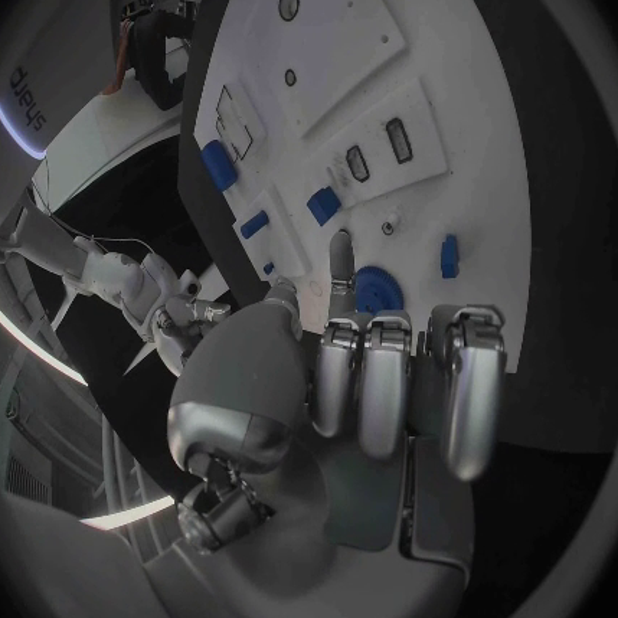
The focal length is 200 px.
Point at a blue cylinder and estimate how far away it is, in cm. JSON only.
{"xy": [215, 159], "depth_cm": 23.6}
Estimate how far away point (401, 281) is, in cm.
16.8
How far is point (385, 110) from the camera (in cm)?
9.6
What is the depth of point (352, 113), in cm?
11.8
